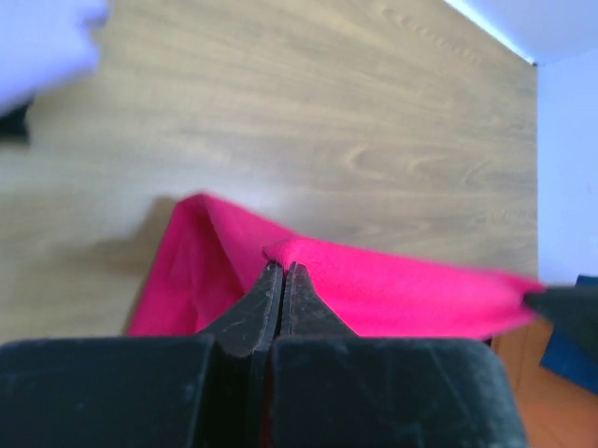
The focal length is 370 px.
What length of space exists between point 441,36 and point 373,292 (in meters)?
0.436

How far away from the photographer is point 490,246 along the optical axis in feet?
1.924

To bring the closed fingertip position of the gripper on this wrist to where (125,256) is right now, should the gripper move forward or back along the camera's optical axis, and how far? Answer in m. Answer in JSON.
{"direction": "forward", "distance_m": 0.085}

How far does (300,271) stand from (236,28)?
238 mm

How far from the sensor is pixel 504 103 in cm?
61.9

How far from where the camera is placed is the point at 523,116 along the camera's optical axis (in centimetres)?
68.0

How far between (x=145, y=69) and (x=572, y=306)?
342 millimetres

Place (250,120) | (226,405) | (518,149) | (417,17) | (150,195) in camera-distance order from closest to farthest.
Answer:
(226,405) < (150,195) < (250,120) < (417,17) < (518,149)

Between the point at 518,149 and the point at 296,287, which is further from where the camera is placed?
the point at 518,149

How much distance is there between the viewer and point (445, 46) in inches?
19.39

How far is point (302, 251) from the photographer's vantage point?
162mm

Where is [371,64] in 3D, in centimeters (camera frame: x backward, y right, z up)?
(-39.1, 7.5, 17.7)

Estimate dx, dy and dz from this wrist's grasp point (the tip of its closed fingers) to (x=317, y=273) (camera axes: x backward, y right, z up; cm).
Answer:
(-1.8, 1.3, -0.4)

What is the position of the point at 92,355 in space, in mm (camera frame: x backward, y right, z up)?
(-33, -19, -12)

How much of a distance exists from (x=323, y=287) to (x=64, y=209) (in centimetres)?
16.0

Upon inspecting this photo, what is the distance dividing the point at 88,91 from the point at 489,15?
0.589 metres

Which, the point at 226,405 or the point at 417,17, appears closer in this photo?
the point at 226,405

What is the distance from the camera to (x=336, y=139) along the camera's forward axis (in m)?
0.358

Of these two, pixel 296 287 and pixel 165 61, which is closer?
pixel 296 287

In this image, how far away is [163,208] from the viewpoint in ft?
0.819

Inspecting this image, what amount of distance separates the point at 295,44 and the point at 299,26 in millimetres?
18

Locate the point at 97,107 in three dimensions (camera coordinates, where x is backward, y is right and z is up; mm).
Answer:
(-223, -126, 75)

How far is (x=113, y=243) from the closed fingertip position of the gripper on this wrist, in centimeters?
13.9

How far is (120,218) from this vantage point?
0.762ft

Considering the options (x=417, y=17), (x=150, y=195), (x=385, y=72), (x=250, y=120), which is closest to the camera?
(x=150, y=195)

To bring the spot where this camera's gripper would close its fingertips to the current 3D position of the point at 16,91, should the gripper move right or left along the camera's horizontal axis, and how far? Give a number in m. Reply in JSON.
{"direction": "left", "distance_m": 0.109}

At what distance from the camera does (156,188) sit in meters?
0.247
